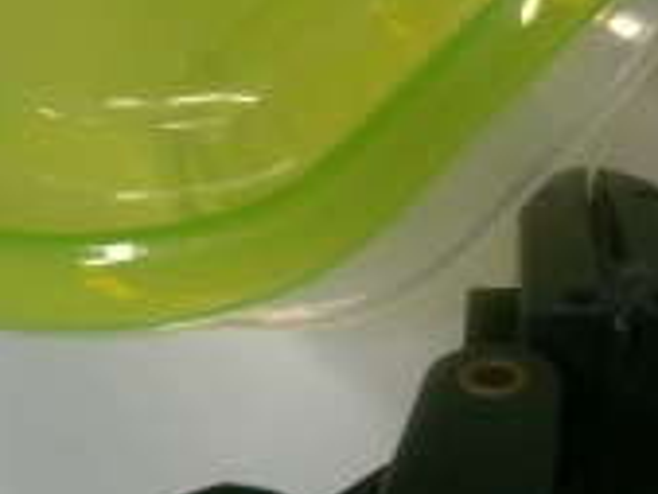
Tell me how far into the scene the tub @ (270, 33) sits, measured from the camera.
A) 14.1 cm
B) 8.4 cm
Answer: A
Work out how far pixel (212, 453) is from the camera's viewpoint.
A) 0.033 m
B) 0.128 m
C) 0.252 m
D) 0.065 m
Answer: B
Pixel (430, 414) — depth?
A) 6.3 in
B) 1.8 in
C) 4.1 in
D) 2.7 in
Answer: D
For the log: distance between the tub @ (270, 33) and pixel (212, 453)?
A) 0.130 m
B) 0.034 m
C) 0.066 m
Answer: C
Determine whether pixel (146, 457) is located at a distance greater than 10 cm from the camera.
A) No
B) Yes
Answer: B
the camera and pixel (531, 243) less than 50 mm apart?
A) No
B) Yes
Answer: A
